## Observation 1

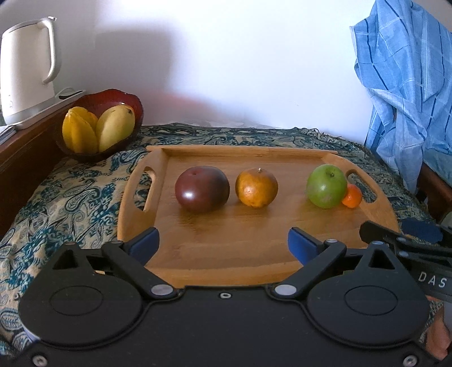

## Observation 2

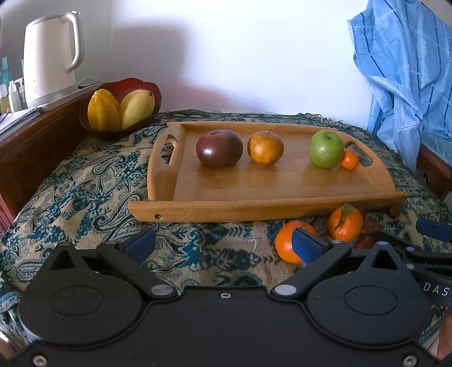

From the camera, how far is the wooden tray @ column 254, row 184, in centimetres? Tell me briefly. 27.3 centimetres from the camera.
